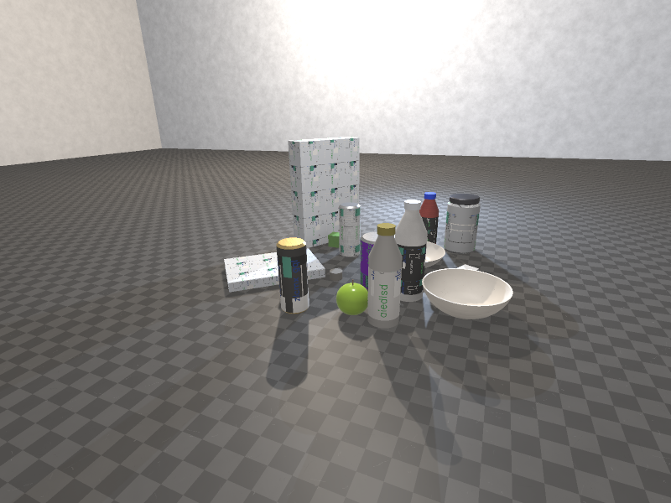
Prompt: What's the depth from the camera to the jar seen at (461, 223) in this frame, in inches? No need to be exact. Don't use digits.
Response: Thirty-six inches.

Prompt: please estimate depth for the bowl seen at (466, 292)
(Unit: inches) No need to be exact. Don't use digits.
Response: Twenty-eight inches.

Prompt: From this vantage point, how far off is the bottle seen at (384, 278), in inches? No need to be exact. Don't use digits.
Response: Twenty-three inches.

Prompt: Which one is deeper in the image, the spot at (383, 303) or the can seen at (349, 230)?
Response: The can seen at (349, 230).

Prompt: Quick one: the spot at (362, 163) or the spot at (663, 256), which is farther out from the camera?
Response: The spot at (362, 163).

